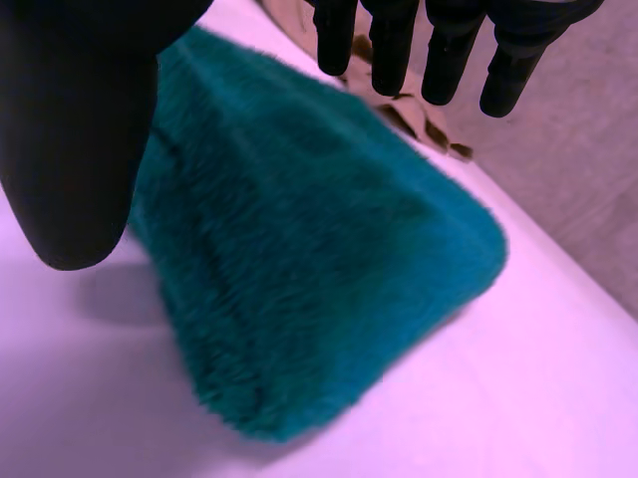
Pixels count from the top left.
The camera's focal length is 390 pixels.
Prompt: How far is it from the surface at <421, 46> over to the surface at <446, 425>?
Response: 87.6 cm

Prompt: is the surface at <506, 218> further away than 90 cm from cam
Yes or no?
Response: No

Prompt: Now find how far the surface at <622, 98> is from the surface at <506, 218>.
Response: 30.0 cm

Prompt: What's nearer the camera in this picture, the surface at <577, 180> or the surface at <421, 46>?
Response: The surface at <577, 180>

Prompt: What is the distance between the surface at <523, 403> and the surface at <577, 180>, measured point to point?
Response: 56.7 cm

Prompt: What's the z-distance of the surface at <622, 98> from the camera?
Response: 60.4 cm

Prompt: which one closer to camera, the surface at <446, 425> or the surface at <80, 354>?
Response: The surface at <80, 354>

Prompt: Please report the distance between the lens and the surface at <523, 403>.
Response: 20.9 cm

